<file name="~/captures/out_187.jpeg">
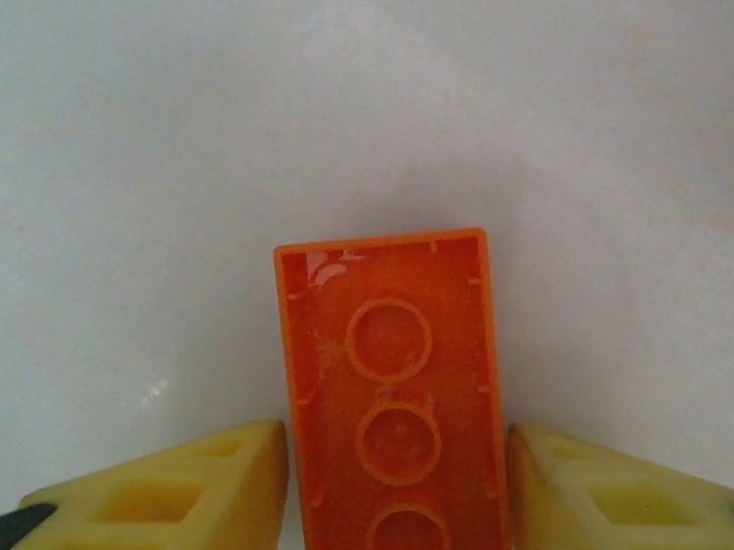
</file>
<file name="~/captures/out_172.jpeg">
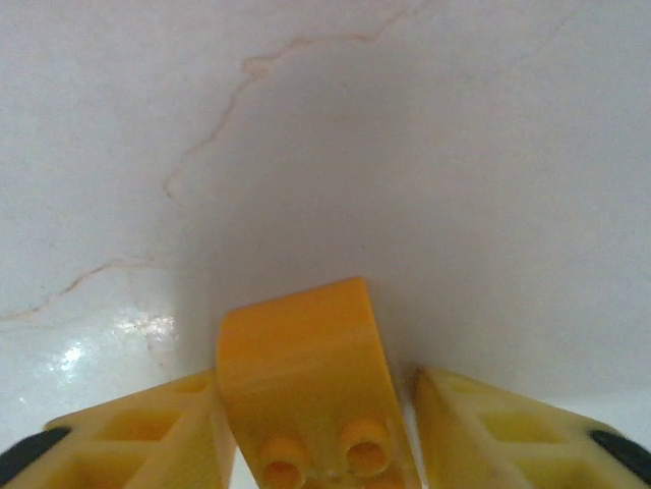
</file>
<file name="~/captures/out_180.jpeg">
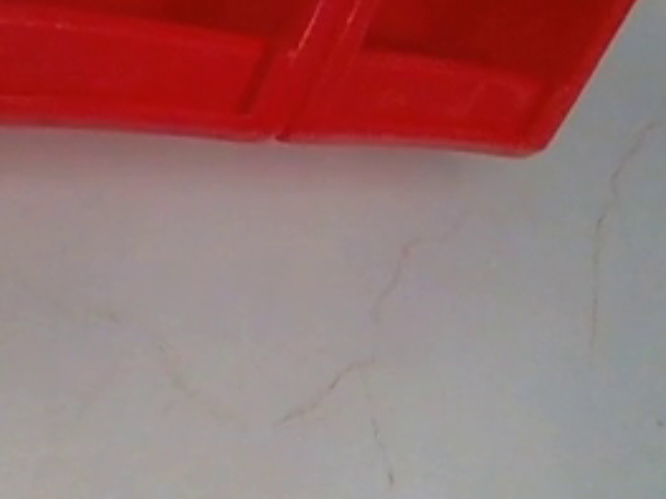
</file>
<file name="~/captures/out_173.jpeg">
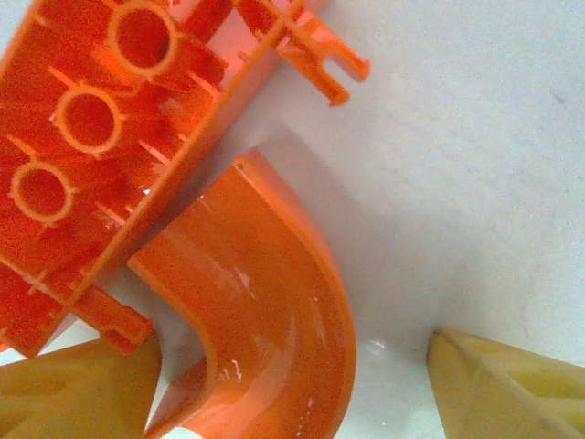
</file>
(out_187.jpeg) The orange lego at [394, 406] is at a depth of 0.079 metres.
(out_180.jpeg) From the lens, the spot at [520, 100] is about 0.335 metres away.
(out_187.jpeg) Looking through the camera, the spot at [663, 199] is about 0.089 metres away.
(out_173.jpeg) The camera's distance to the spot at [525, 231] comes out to 0.084 metres.
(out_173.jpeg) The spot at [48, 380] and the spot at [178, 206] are 0.044 metres apart.
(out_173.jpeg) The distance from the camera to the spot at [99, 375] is 0.067 metres.
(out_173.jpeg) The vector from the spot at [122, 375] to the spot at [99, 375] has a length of 0.007 metres.
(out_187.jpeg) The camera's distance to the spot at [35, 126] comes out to 0.099 metres.
